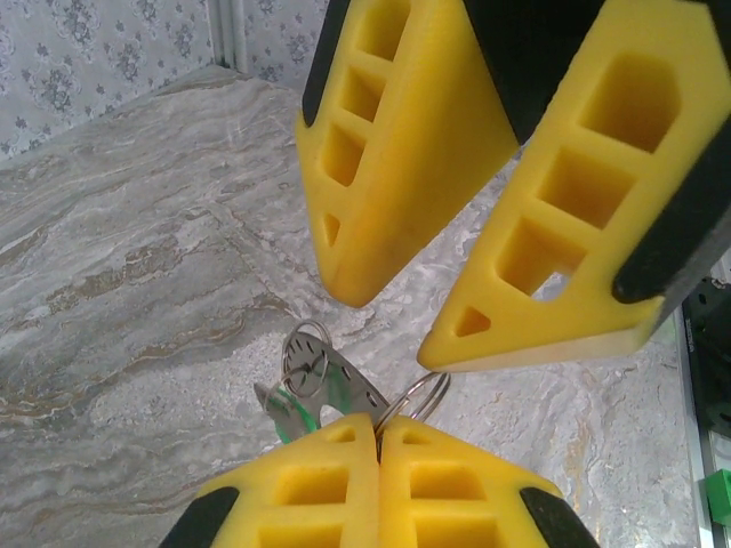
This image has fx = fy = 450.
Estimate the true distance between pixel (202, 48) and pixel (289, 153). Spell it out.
Three hundred thirty-eight millimetres
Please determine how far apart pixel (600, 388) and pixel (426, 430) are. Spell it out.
Three hundred fifty-one millimetres
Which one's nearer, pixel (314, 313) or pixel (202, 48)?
Pixel (314, 313)
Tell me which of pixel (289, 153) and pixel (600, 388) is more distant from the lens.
Pixel (289, 153)
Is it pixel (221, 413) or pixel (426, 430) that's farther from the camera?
Pixel (221, 413)
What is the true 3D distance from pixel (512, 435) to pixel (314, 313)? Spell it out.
One hundred eighty-seven millimetres
